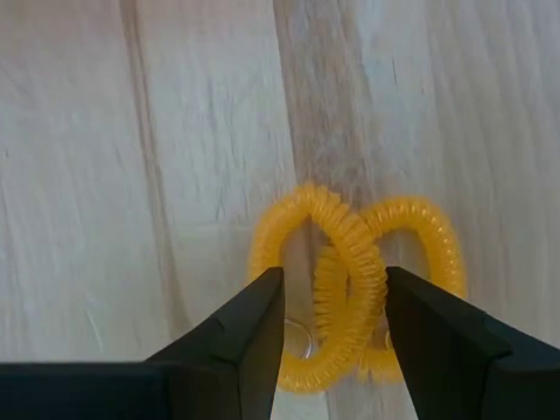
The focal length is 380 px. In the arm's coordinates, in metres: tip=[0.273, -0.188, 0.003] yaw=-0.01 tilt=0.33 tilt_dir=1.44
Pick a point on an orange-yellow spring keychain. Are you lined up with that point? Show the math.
Orange-yellow spring keychain: pixel (348, 308)
Going straight down, the gripper lands at: (328, 275)
Gap right in the picture: about 0.005 m
Gap up in the picture: about -0.009 m
Picture right, in the arm's axes = (cos(yaw), sin(yaw)) = (cos(-0.01), sin(-0.01)) = (1.000, -0.010)
Picture up, in the arm's axes = (-sin(yaw), cos(yaw)) = (0.010, 1.000)
Move = gap right * picture right + gap up * picture up = 0.005 * (1.000, -0.010) + (-0.009) * (0.010, 1.000) = (0.005, -0.009) m
New position = tip + move = (0.273, -0.188) + (0.005, -0.009) = (0.278, -0.197) m
Distance to move = sqrt(0.005^2 + (-0.009)^2) = 0.010 m
Lined up (within 0.02 m)? 0.010 < 0.02, so yes
